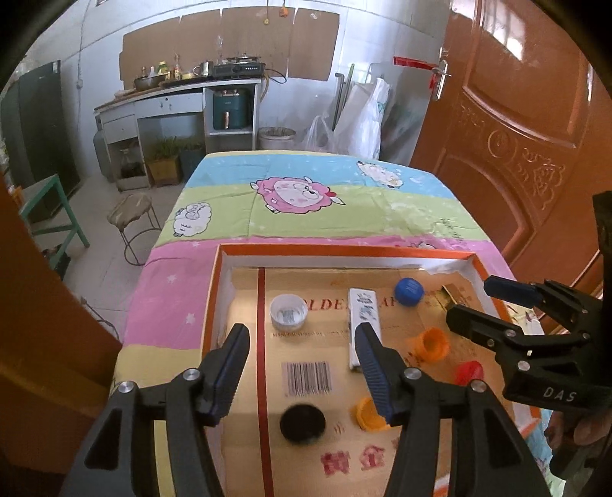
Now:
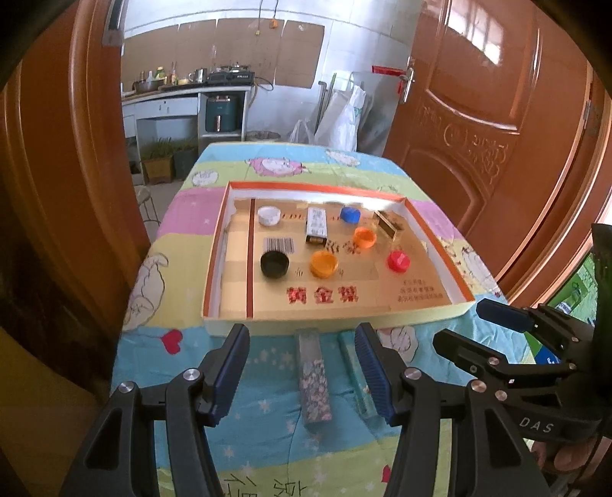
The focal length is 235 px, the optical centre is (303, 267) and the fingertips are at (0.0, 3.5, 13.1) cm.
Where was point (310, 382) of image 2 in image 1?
out of view
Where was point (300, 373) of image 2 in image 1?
out of view
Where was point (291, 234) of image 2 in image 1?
[326, 353]
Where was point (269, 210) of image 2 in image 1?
[289, 300]
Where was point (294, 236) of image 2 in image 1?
[330, 356]
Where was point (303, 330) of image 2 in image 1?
out of view
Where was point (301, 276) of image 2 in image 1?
[342, 434]
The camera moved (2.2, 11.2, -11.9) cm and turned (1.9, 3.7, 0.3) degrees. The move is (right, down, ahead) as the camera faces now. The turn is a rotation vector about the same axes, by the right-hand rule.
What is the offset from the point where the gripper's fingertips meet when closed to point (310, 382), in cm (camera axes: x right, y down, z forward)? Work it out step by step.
Match in image 1: out of view, so can't triangulate
Estimated depth ≈ 16.2 cm
Right of the camera ≈ 0.5 cm
Down from the camera ≈ 8.7 cm
Offset = (right, down, depth) − fingertips = (0.5, 8.7, 16.2) − (0.0, 3.5, 13.1) = (0.5, 5.2, 3.1) cm
Would the fingertips close on that exact spot? no
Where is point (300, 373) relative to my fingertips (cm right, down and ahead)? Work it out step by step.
Match in image 1: out of view, so can't triangulate
Estimated depth ≈ 17.1 cm
Right of the camera ≈ -0.2 cm
Down from the camera ≈ 8.3 cm
Offset = (right, down, depth) − fingertips = (-0.2, 8.3, 17.1) − (0.0, 3.5, 13.1) = (-0.2, 4.8, 4.0) cm
Would the fingertips close on that exact spot? no
